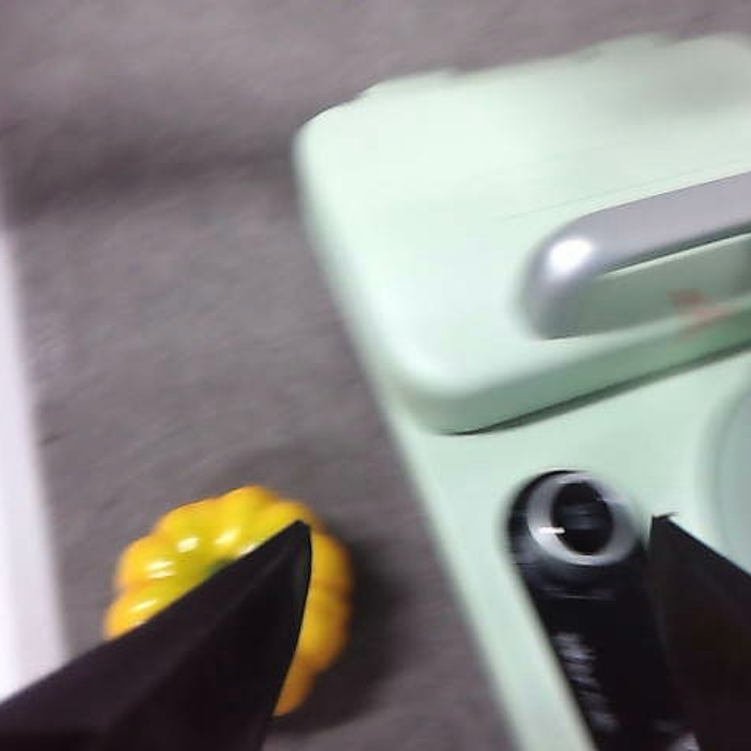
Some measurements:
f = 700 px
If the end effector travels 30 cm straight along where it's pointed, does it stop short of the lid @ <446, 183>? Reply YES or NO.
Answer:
NO
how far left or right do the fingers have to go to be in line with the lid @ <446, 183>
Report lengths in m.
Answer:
Roughly 0.014 m left for the lid @ <446, 183>.
